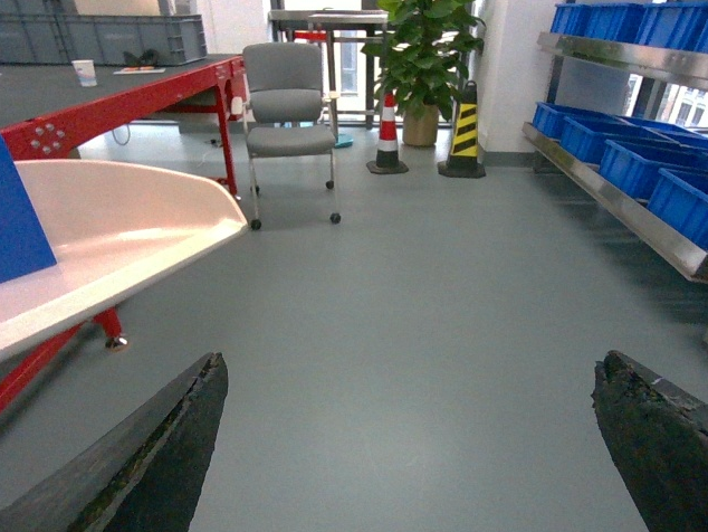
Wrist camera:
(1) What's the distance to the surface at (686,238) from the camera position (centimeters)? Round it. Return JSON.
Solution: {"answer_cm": 149}
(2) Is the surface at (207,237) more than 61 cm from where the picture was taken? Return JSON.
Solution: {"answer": false}
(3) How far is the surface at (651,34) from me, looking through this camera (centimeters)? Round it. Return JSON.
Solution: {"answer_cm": 175}
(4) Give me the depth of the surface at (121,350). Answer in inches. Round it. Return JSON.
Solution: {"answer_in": 61}
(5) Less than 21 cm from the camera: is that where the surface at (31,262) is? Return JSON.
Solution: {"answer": false}
